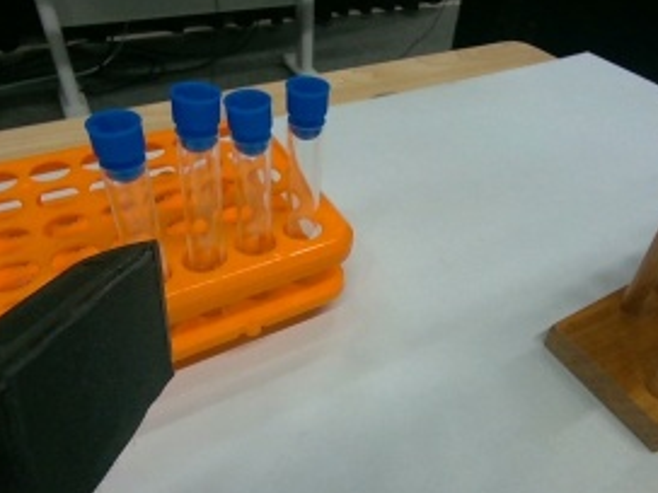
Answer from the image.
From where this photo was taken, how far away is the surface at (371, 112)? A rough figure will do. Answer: 42 cm
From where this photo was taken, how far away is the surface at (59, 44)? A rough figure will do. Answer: 149 cm
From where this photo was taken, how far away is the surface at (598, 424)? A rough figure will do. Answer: 22 cm
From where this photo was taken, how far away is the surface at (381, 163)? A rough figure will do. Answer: 37 cm
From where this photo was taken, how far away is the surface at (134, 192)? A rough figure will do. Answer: 18 cm
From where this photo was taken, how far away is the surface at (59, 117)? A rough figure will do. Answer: 163 cm
